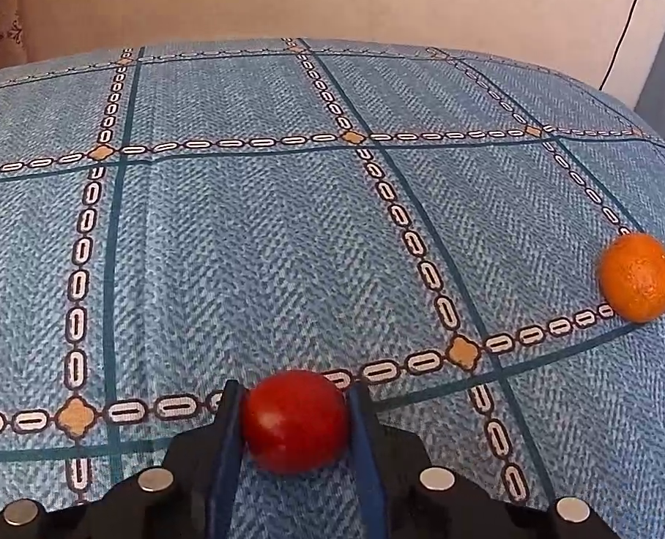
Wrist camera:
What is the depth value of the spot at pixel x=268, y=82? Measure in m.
About 0.26m.
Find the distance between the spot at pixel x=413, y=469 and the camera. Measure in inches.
About 3in.
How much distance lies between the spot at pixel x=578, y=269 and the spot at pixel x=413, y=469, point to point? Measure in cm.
About 14cm.
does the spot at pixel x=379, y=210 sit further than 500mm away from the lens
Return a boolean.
False
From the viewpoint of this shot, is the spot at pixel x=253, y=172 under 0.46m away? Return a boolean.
True
